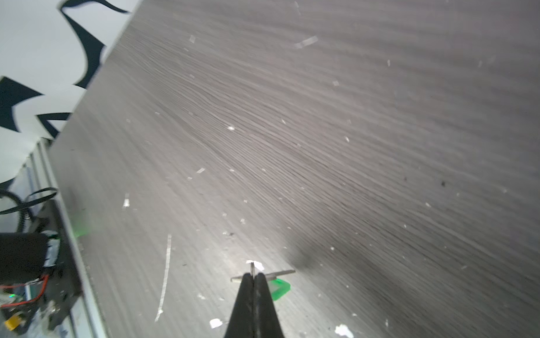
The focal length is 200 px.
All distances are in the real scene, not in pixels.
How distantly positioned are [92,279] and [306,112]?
331mm

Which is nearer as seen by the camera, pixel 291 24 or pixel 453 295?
pixel 453 295

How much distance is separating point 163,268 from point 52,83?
0.512 meters

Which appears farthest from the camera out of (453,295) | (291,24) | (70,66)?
(70,66)

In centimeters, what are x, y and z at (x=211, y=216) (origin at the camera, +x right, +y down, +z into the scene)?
(-6.1, 4.6, 20.0)

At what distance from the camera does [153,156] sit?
10.14 inches

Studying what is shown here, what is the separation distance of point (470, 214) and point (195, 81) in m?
0.300

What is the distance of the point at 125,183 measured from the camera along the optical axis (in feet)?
0.872

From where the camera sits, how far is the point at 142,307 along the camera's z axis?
7.91 inches

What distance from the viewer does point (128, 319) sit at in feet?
0.668

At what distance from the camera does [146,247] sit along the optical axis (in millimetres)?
221

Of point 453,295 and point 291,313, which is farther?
point 291,313

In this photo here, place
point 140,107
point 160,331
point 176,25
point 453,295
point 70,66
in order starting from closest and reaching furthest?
point 453,295, point 160,331, point 140,107, point 176,25, point 70,66

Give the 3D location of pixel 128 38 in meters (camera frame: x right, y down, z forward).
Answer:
(-0.292, -0.252, 0.382)

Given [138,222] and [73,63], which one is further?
[73,63]

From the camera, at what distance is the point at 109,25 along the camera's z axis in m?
0.435

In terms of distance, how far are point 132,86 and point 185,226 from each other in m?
0.271

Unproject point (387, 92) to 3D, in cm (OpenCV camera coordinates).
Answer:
(9.6, -5.9, 17.2)

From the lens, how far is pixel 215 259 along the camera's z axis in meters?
0.186

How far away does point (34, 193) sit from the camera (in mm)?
332

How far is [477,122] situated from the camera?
146 mm

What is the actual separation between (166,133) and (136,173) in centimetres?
6.8

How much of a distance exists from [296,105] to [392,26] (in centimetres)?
10.3
